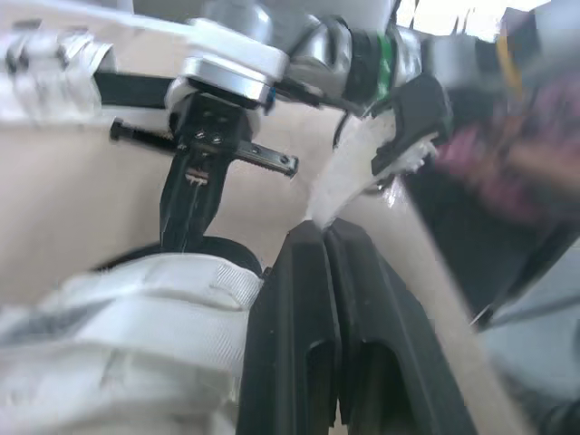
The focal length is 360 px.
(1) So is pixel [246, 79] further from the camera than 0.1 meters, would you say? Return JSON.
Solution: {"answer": true}
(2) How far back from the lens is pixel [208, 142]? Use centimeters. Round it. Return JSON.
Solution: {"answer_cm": 21}
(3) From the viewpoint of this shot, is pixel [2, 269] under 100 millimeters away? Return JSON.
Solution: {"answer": false}
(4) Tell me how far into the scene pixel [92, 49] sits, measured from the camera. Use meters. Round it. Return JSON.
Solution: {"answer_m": 0.32}
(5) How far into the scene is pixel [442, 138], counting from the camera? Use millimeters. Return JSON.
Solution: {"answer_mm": 75}
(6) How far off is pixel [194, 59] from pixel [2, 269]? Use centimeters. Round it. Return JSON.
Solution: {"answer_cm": 16}
